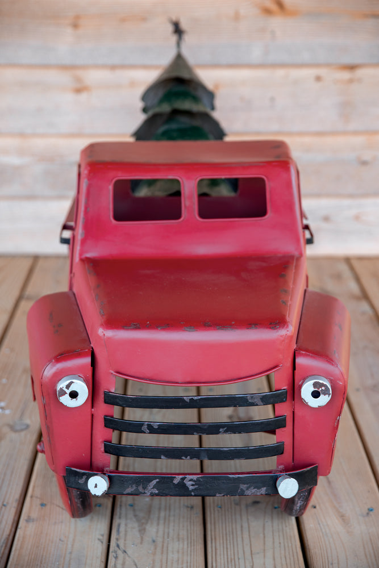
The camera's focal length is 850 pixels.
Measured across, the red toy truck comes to 42cm.
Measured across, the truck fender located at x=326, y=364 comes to 7cm.
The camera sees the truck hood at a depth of 109cm.
